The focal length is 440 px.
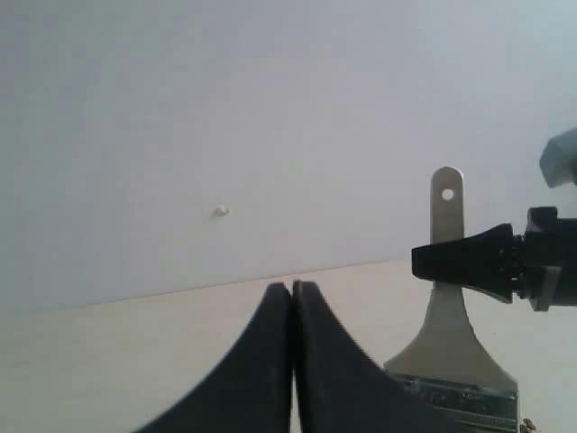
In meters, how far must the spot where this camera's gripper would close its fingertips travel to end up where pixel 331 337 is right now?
0.03

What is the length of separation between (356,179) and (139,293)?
397 mm

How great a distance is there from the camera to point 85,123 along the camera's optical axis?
2.004 feet

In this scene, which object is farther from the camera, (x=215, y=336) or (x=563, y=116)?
(x=563, y=116)

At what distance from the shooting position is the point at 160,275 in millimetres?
702

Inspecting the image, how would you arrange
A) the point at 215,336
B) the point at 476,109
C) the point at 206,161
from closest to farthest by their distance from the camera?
the point at 215,336
the point at 206,161
the point at 476,109

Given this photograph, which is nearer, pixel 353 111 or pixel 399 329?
pixel 399 329

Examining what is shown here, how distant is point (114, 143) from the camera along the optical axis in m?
0.63

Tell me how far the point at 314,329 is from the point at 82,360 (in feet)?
1.79

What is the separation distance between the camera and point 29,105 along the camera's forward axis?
1.927ft

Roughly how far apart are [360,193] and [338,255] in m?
0.12

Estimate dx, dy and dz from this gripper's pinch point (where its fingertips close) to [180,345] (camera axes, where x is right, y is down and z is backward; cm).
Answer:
(-13.6, 15.7, -44.7)

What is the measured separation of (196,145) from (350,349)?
0.60 metres

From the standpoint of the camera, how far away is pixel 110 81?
604 millimetres

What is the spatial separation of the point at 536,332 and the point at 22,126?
28.44 inches

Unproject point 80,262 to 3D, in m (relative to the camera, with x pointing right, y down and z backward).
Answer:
(-0.305, 0.097, -0.663)

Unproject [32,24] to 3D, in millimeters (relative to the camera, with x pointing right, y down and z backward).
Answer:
(-319, -215, -562)

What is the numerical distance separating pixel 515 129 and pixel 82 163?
0.72 m

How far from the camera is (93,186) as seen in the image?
25.10 inches

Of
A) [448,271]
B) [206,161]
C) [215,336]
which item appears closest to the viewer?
[448,271]

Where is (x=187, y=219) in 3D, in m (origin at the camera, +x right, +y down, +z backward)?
(-0.154, 0.036, -0.688)

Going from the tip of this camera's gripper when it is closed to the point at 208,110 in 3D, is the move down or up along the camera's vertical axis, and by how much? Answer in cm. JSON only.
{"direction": "up", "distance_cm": 15.8}

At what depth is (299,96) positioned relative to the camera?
2.230 feet

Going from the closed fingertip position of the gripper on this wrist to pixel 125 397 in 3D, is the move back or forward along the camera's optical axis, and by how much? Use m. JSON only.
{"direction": "forward", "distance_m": 0.355}

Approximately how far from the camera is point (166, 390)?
0.48 metres

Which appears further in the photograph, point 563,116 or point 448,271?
point 563,116

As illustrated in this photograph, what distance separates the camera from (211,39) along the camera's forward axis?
62.2cm
